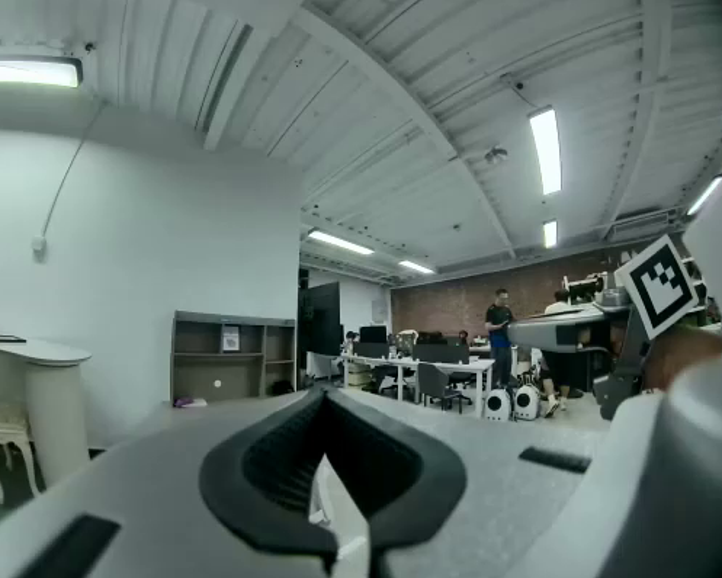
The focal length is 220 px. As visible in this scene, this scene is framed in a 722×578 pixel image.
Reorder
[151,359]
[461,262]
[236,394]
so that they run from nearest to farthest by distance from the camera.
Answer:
1. [151,359]
2. [236,394]
3. [461,262]

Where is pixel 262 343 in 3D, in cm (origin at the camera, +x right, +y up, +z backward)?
(-73.3, -41.7, -150.8)

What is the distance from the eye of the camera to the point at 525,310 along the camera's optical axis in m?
4.763

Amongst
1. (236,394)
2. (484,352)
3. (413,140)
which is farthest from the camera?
(484,352)

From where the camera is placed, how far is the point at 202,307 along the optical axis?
1.288m

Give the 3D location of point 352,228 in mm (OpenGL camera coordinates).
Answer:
(-139, 1066, -3794)

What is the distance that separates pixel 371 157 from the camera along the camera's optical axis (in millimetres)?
2117

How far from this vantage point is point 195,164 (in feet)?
4.326

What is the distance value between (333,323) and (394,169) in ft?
5.979

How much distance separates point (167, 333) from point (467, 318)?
5.886 m

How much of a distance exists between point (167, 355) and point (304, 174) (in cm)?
224.6

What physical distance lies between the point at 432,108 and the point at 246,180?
1740 millimetres

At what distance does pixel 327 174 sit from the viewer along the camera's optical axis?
7.693 feet

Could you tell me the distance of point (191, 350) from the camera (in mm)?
1175

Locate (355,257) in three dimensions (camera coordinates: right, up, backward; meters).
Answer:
(-0.122, 0.695, -4.839)

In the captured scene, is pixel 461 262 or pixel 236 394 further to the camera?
pixel 461 262

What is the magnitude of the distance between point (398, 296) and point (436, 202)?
333.8 centimetres

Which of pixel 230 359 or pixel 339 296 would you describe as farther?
pixel 339 296

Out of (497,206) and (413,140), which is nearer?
(413,140)

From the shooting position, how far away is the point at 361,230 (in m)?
3.845

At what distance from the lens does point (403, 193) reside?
278.9 centimetres

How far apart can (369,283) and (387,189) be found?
3.117m

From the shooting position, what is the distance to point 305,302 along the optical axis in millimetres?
2408
